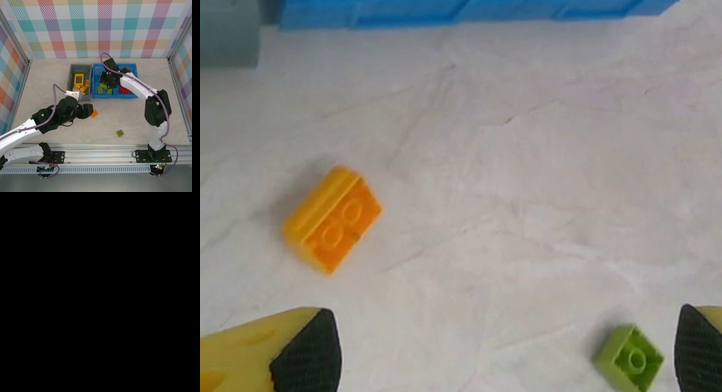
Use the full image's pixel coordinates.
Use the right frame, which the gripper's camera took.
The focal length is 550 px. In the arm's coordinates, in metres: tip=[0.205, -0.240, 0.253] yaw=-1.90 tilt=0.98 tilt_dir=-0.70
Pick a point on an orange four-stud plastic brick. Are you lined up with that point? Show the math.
Orange four-stud plastic brick: at (333, 218)
Where the gripper would land, going straight down: (289, 366)
Offset right in the image ≈ 0.007 m
Offset up in the image ≈ 0.071 m
Image right, in the arm's axes = (cos(yaw), sin(yaw)) = (cos(-1.90), sin(-1.90)) = (-0.323, -0.946)
Image up, in the arm's axes = (-sin(yaw), cos(yaw)) = (0.946, -0.323)
Move = offset right × image right + offset up × image up = 0.007 × (-0.323, -0.946) + 0.071 × (0.946, -0.323) = (0.065, -0.030) m
Goal = tip + move = (0.205, -0.240) + (0.065, -0.030) = (0.270, -0.270) m
Distance to move = √(0.065² + (-0.030)²) = 0.072 m
Lined up (within 0.02 m)? 0.072 ≥ 0.02, so no
